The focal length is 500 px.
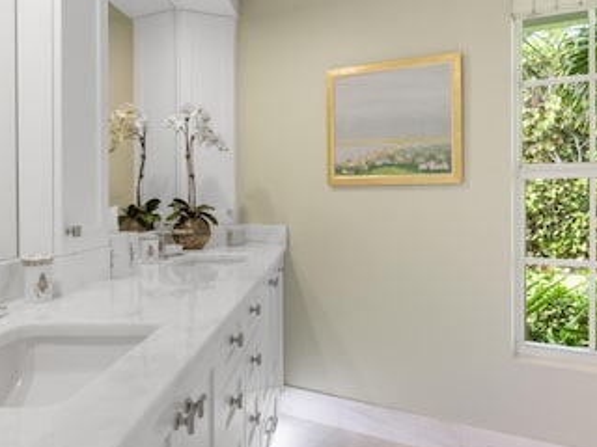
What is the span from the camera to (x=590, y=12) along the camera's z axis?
2.07 m

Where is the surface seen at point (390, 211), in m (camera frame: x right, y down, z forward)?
(0.48, -0.07, 2.54)

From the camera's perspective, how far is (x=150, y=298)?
141 cm

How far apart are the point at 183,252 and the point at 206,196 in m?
0.46

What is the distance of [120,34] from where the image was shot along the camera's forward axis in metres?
2.36

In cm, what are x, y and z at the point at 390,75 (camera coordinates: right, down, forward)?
(47, -76, 249)

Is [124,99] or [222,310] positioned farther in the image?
[124,99]

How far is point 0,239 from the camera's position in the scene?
1.43 m

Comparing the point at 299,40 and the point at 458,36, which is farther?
the point at 299,40

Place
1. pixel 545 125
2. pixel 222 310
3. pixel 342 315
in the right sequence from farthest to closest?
pixel 342 315 > pixel 545 125 > pixel 222 310

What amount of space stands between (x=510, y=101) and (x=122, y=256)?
177cm

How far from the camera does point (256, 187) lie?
290 cm

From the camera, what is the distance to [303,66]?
8.99 ft

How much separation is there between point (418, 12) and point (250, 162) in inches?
48.0

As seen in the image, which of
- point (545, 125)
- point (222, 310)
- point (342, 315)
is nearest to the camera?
point (222, 310)

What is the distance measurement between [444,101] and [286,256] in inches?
47.0

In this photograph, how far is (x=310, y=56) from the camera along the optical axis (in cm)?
271

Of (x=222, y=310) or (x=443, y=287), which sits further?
(x=443, y=287)

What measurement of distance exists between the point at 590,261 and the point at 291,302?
151 centimetres

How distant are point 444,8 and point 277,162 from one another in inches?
46.9

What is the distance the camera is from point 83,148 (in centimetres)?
160

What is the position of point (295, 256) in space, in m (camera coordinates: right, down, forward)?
(-0.01, 0.17, 2.81)

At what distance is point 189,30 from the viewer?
9.02 feet
